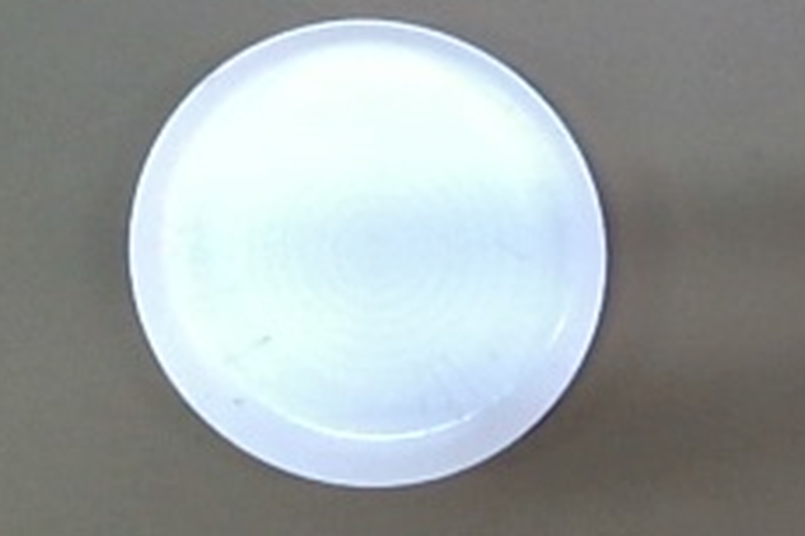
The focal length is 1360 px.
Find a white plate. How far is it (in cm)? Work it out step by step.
Location: (369, 225)
Opposite edges: (131, 253), (603, 253)
Apparent size = 603 - 131 = 472 px
Actual size ≈ 18.4 cm
Depth = focal length · actual size / apparent size = 1360 · 18.4 / 472 = 53.0 cm
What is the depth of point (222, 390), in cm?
54.2
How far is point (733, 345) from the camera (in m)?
0.551
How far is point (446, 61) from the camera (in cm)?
52.0
